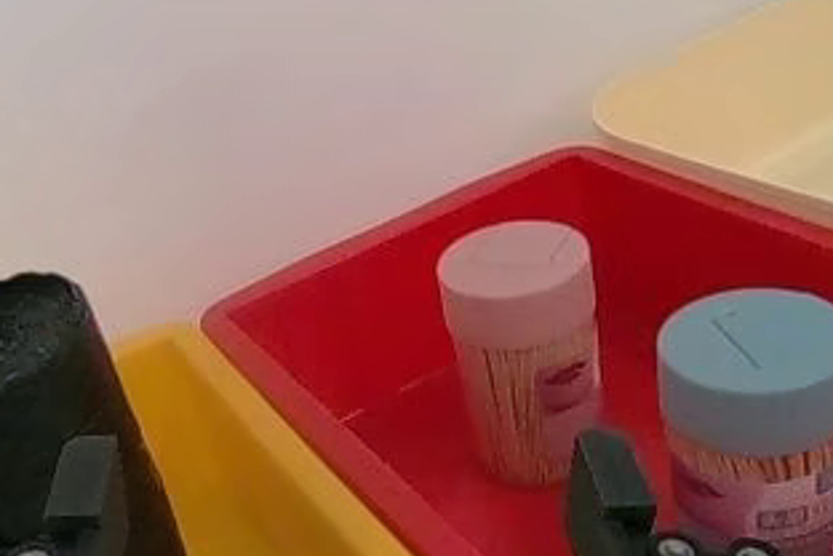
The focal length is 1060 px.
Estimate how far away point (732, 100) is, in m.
0.50
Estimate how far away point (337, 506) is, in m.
0.28
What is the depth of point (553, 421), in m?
0.35
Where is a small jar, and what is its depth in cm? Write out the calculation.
Position in the image: (516, 279)
Opposite edges: (507, 222), (544, 482)
Size in the image = sqrt((544 - 507)**2 + (482 - 222)**2) = 263 px
Physical size ~ 9.0 cm
Depth = focal length * physical size / size in the image = 1060 * 9.0 / 263 = 36.3 cm
